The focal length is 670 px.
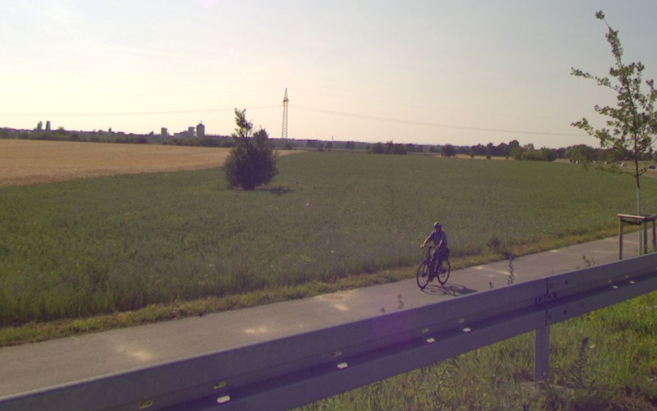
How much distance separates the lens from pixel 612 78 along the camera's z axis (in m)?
15.6

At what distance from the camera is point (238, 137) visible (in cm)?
5544

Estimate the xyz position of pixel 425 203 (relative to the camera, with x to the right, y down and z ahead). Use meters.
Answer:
(6.44, -0.18, 45.80)

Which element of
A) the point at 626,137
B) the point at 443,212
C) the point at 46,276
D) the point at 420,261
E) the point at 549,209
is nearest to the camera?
the point at 46,276

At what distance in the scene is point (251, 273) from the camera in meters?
17.4

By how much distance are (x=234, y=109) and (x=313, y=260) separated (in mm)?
38278

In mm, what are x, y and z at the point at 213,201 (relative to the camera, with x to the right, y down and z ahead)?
(-6738, -236, 39118)

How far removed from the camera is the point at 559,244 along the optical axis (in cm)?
2965

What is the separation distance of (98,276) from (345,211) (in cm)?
2326

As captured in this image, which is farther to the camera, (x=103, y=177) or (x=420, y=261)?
(x=103, y=177)

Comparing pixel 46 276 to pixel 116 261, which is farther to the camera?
pixel 116 261

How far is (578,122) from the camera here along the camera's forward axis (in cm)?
1577

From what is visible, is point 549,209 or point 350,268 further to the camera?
point 549,209

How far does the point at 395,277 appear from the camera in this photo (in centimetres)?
1967

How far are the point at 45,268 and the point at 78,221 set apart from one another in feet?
36.6

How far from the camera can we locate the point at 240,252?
20.6 metres

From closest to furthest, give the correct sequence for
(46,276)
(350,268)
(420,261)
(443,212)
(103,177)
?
1. (46,276)
2. (350,268)
3. (420,261)
4. (443,212)
5. (103,177)

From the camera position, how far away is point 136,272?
1552 centimetres

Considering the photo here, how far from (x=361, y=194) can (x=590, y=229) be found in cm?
1934

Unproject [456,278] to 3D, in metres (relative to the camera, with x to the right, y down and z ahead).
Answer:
(3.69, 2.03, 20.12)

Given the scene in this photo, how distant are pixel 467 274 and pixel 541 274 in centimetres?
236

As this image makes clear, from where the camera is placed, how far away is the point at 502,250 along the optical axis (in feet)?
85.4

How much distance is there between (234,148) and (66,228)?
32.2 metres
